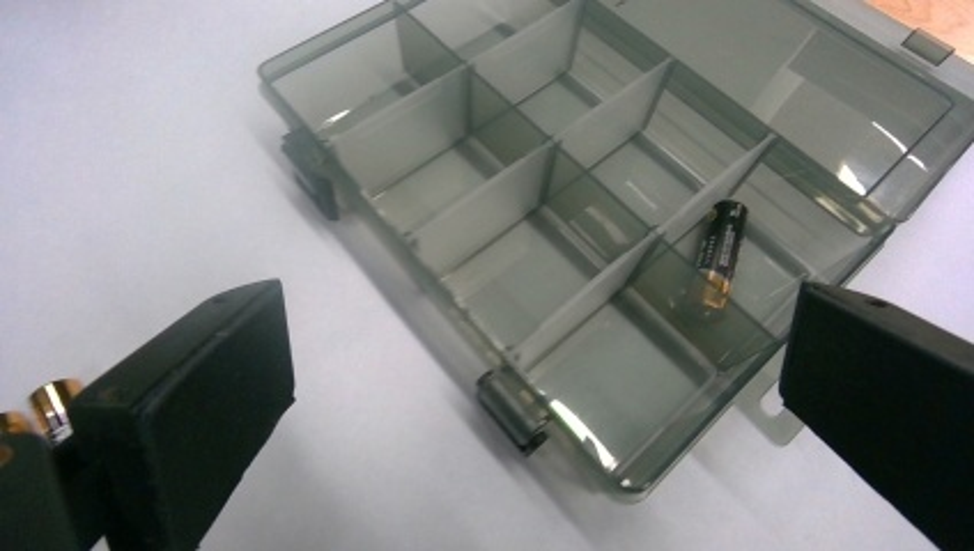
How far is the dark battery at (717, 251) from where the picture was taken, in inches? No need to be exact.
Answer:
Approximately 7 in.
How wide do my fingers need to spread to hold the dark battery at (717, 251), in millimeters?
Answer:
Approximately 13 mm.
